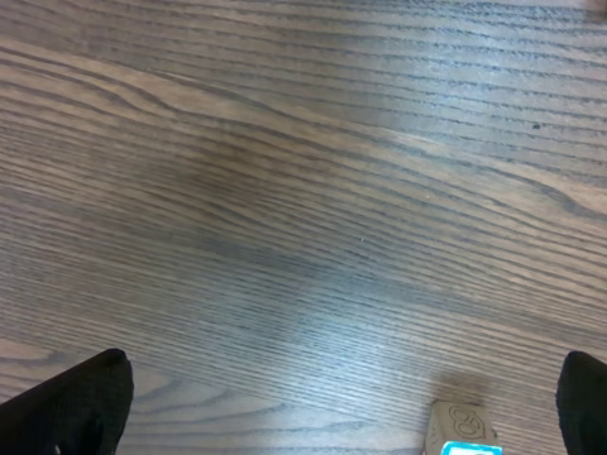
### depth from camera for the cream block near (460,421)
Options: 21.7 centimeters | 11.2 centimeters | 42.0 centimeters | 81.5 centimeters
21.7 centimeters

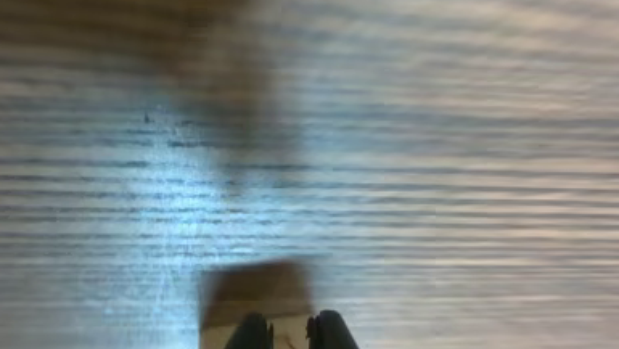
### depth from camera for the spot at pixel (372,256)
Options: 8.0 centimeters | 19.8 centimeters | 12.6 centimeters
12.6 centimeters

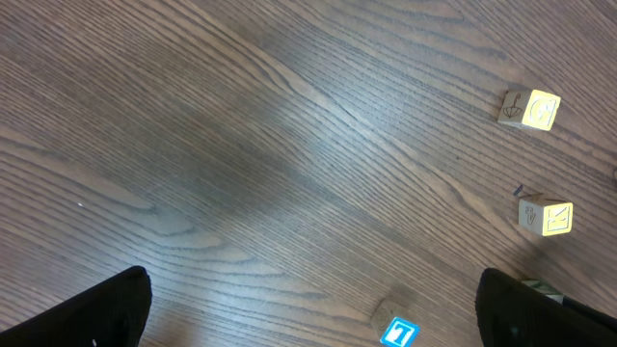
### depth from camera for the blue block near (399,332)
Options: 29.5 centimeters | 48.8 centimeters
29.5 centimeters

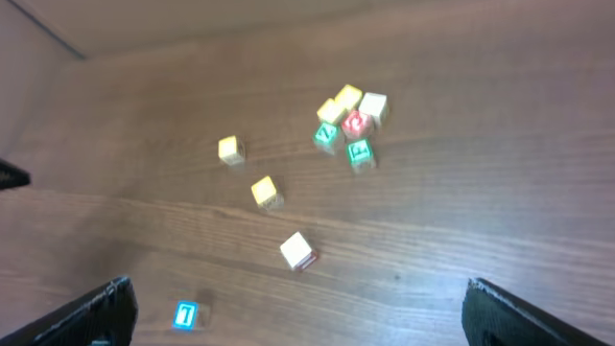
### depth from camera for the cream-white block near (296,250)
Options: 21.3 centimeters | 144.3 centimeters | 40.3 centimeters | 76.3 centimeters
40.3 centimeters

